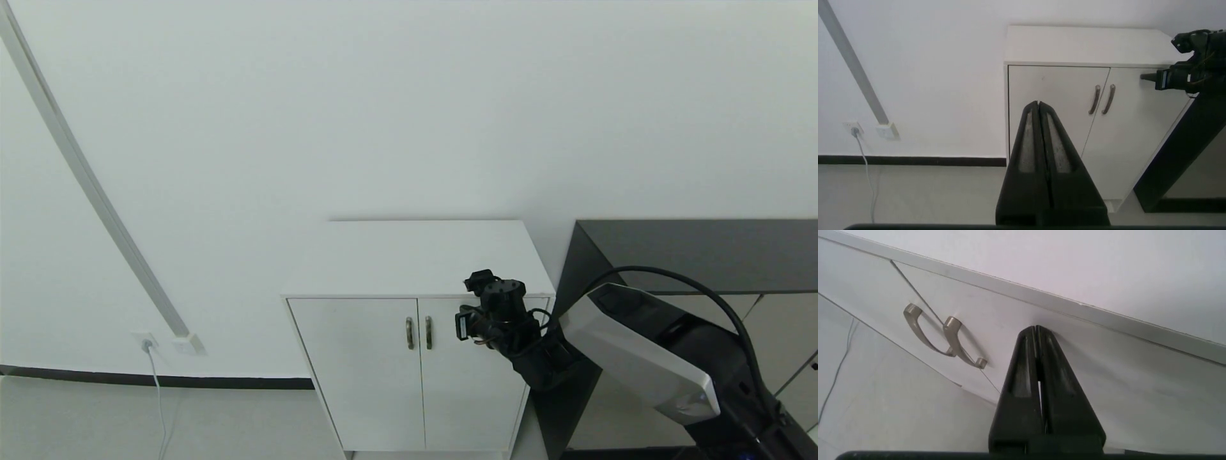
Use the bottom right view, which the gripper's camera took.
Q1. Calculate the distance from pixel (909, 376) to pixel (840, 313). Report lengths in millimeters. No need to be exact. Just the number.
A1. 739

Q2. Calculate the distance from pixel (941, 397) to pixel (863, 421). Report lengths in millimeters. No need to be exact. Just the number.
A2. 403

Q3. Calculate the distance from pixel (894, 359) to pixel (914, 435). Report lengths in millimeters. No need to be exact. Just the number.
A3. 434

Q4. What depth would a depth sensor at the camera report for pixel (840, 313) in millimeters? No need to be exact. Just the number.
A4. 1327

